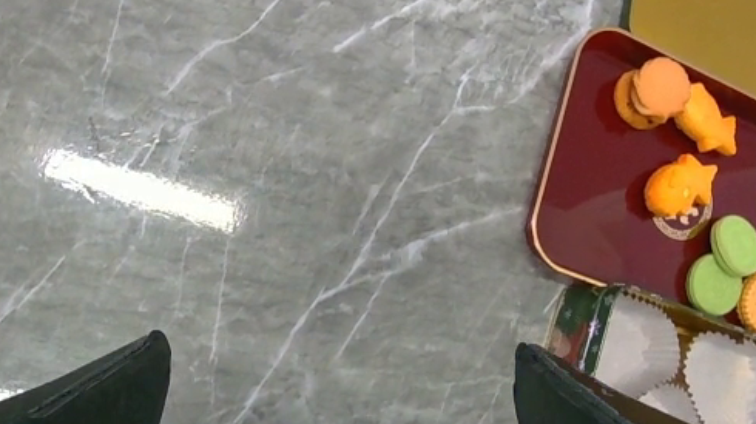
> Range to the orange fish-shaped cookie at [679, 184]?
405 millimeters
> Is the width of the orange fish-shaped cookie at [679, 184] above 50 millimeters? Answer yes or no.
no
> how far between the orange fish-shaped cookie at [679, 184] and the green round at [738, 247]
69 millimeters
